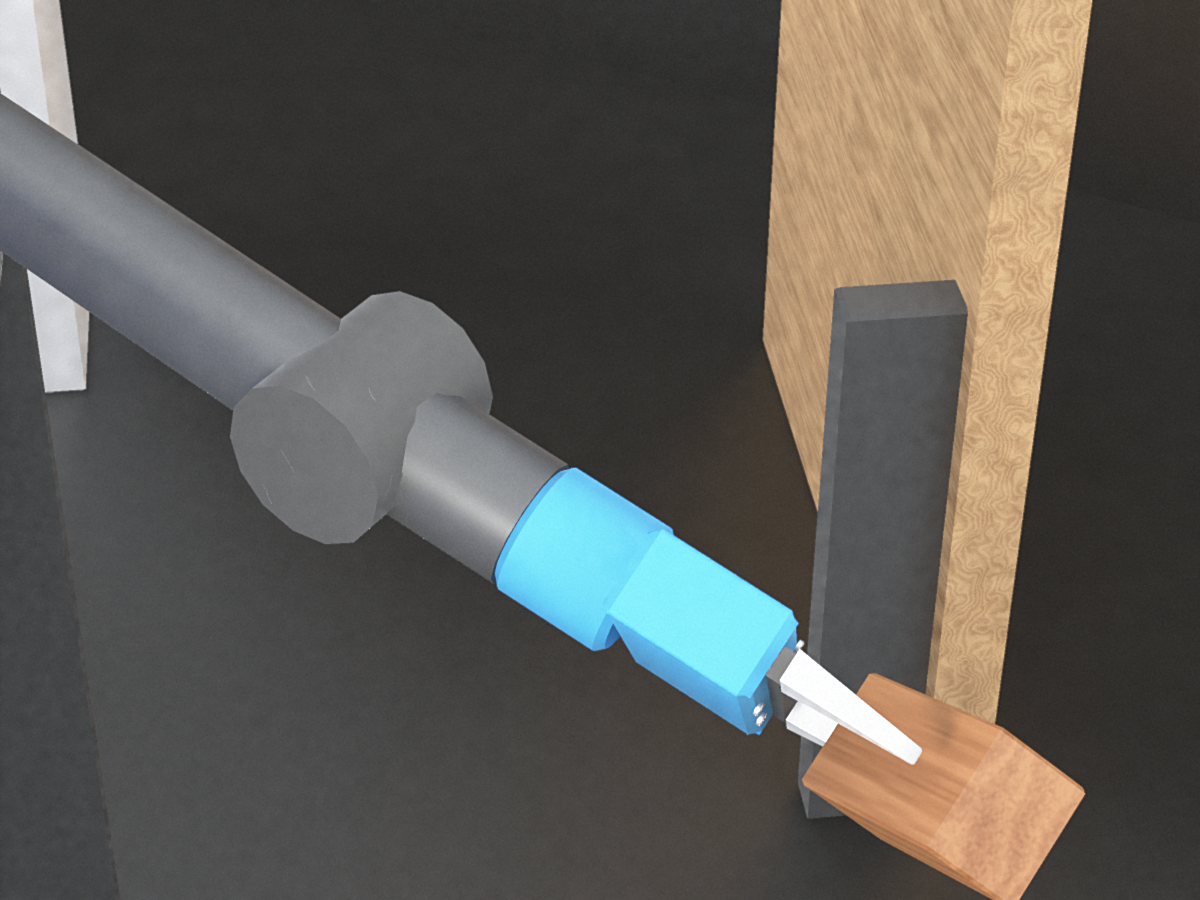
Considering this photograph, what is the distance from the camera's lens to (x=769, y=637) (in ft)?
2.635

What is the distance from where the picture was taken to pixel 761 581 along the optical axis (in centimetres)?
261.8

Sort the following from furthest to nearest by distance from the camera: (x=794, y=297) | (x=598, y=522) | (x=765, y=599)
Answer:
(x=794, y=297) > (x=598, y=522) > (x=765, y=599)

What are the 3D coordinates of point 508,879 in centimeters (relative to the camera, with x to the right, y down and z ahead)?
(-8.1, 37.8, 228.7)

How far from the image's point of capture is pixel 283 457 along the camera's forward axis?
2.872 feet

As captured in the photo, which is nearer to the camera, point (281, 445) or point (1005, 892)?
point (1005, 892)

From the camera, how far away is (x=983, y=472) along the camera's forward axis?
2096 mm

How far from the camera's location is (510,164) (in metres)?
3.271

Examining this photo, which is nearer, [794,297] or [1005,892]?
[1005,892]

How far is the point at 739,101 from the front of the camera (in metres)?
3.405

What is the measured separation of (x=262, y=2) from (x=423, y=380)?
2.836 meters

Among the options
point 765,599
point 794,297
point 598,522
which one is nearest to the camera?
point 765,599

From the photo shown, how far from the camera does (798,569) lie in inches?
103.70

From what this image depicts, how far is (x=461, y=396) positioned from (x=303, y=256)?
2.238 metres

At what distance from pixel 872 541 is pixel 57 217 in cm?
132.6

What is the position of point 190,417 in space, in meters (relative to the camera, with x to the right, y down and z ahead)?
(-0.447, -0.035, 2.834)

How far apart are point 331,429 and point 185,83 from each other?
2661 millimetres

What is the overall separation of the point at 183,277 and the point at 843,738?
0.275 meters

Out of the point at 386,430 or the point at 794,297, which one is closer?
the point at 386,430

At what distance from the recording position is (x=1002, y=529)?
7.006 ft

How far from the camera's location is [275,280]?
2.965 ft

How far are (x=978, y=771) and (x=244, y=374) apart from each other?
0.280 meters

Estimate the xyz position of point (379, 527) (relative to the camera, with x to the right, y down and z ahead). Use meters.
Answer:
(-0.228, 0.080, 2.683)
